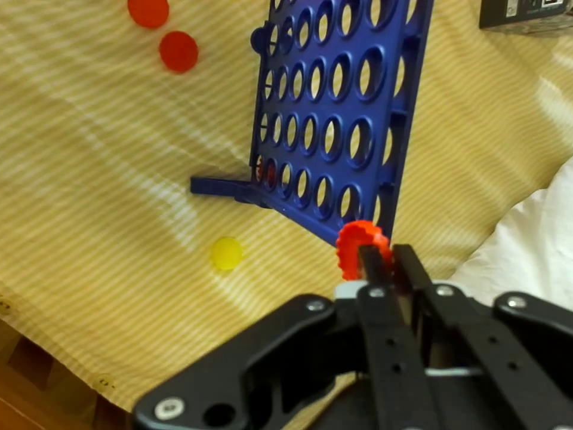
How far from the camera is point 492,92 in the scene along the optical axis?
0.50 metres

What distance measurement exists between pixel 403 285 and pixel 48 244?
13.40 inches

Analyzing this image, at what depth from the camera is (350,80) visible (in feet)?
0.76

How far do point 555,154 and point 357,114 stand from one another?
45.1 centimetres

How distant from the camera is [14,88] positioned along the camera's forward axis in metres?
0.35

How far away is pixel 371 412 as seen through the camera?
84 mm

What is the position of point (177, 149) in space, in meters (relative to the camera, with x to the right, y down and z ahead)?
(-0.098, -0.059, 0.401)

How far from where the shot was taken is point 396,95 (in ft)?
0.69

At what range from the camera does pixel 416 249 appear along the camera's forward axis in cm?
51.6

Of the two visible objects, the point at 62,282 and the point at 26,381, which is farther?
the point at 62,282

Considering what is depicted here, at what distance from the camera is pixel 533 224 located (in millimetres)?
502

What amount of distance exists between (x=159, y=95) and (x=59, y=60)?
7.6 centimetres

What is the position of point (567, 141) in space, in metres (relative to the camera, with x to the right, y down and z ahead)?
(0.365, -0.095, 0.550)

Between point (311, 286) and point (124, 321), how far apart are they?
0.19 m

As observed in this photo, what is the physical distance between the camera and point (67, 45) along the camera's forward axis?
0.35m

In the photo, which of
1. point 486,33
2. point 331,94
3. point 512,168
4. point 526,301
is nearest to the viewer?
point 526,301

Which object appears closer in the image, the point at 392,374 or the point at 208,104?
the point at 392,374

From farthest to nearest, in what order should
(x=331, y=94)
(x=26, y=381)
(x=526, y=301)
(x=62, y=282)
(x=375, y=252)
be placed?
1. (x=62, y=282)
2. (x=26, y=381)
3. (x=331, y=94)
4. (x=375, y=252)
5. (x=526, y=301)

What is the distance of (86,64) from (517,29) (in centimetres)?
43.2

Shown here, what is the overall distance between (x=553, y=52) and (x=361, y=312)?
0.55 meters

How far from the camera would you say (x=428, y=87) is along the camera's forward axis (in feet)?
1.54

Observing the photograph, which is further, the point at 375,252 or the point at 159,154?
the point at 159,154

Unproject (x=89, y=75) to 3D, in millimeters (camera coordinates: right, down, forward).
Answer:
(-159, -113, 364)
